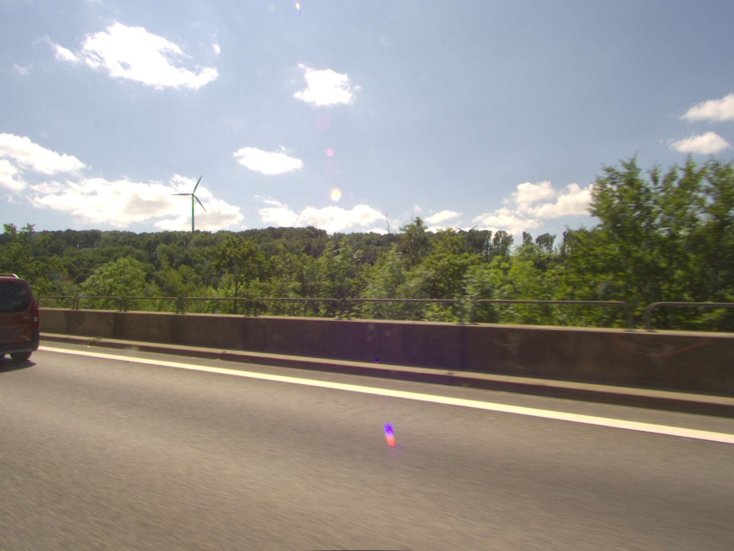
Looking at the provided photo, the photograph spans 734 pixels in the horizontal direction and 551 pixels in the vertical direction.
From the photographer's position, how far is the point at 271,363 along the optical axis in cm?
868

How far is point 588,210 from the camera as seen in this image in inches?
541

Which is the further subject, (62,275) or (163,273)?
(62,275)

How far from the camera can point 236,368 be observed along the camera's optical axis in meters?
8.39

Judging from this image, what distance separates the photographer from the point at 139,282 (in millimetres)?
24535

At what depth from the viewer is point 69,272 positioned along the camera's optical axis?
126 feet

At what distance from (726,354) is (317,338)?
21.0 ft

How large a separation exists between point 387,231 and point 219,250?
7.44 m

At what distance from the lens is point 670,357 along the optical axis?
6079 mm

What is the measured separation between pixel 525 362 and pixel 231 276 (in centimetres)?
1678

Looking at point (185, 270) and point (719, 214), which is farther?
point (185, 270)

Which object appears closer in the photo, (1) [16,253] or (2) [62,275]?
(1) [16,253]

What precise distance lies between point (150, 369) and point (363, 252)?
10272mm

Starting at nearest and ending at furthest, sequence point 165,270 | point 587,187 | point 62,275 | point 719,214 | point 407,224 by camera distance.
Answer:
point 719,214 → point 587,187 → point 407,224 → point 165,270 → point 62,275

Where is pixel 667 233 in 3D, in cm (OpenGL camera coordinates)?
(791, 105, -1208)

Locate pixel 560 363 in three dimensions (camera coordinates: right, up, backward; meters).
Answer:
(2.87, -1.25, -6.72)

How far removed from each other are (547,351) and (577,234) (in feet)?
24.9

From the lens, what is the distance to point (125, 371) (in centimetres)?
816

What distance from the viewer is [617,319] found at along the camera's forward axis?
12.9 meters

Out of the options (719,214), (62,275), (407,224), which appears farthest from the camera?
(62,275)

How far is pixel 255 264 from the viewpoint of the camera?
834 inches

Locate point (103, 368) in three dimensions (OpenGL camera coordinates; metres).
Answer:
(-5.09, -1.73, -8.53)

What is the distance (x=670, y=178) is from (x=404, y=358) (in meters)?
9.06
